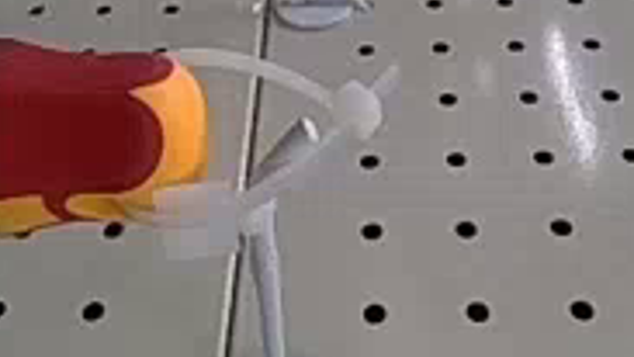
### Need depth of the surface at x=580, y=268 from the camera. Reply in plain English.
The depth of the surface at x=580, y=268 is 220 mm.

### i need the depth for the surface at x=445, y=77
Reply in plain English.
In this image, the depth of the surface at x=445, y=77 is roughly 278 mm.

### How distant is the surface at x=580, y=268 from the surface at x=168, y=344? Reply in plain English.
Between the surface at x=168, y=344 and the surface at x=580, y=268, the distance is 120 mm.

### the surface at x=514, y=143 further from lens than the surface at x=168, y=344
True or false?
true

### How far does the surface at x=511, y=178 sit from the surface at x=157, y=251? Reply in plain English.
Straight-line distance, the surface at x=157, y=251 to the surface at x=511, y=178: 114 mm.

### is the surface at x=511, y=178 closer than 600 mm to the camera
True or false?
true

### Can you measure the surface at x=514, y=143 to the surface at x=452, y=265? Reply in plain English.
The Euclidean distance from the surface at x=514, y=143 to the surface at x=452, y=265 measures 55 mm.

